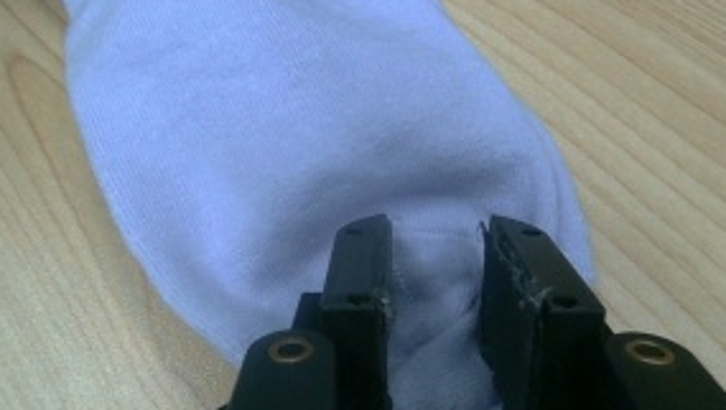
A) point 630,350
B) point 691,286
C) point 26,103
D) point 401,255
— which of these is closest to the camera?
point 630,350

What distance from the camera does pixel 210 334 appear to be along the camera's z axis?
0.100 metres

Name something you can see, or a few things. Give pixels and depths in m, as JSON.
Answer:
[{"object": "sock", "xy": [289, 113], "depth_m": 0.097}]

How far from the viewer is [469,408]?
0.086 metres

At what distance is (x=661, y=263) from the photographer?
0.381 ft

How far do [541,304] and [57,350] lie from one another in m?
0.094

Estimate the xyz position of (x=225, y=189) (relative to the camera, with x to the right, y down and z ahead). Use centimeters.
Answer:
(-2.3, -0.2, 9.3)

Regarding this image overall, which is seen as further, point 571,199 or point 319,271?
point 571,199

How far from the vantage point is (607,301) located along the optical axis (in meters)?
0.112

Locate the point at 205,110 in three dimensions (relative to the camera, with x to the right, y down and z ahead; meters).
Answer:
(-0.027, -0.016, 0.098)

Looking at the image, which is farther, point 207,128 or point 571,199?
point 571,199

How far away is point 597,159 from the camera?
0.420 feet

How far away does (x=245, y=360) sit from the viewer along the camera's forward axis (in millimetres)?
65

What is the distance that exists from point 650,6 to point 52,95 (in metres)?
0.155

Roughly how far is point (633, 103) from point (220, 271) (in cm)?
10.6

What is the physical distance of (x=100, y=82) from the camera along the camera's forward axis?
0.102 meters

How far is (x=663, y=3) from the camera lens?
150mm

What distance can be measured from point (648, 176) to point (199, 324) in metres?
0.103
